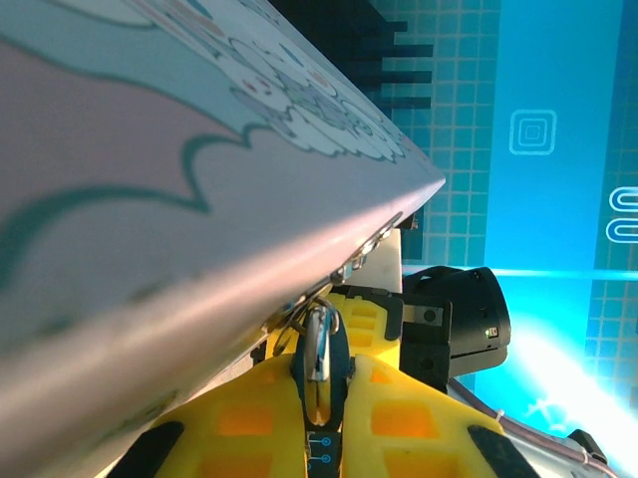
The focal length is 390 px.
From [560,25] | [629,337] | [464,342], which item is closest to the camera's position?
[464,342]

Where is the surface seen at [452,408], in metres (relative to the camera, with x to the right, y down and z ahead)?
(0.023, 0.029, 0.067)

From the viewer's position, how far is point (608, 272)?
672 millimetres

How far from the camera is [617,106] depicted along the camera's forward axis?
0.644 m

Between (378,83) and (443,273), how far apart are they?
482 millimetres

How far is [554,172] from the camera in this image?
66.3 cm

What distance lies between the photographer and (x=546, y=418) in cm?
71.4

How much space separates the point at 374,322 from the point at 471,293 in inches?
5.36

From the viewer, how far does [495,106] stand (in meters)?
0.660

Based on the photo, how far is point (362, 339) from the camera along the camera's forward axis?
141 millimetres

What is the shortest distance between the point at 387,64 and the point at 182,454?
70.8 centimetres

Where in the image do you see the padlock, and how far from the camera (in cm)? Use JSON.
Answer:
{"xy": [319, 344], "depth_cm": 7.8}

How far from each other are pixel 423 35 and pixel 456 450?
0.724 meters

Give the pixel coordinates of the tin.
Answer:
(151, 199)

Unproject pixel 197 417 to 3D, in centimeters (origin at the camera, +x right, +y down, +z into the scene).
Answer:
(-2.0, 3.0, 6.4)

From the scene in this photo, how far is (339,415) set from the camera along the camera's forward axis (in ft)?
0.258

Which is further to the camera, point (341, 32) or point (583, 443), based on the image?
point (341, 32)

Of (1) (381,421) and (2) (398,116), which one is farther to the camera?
(2) (398,116)

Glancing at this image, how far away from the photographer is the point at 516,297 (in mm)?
691
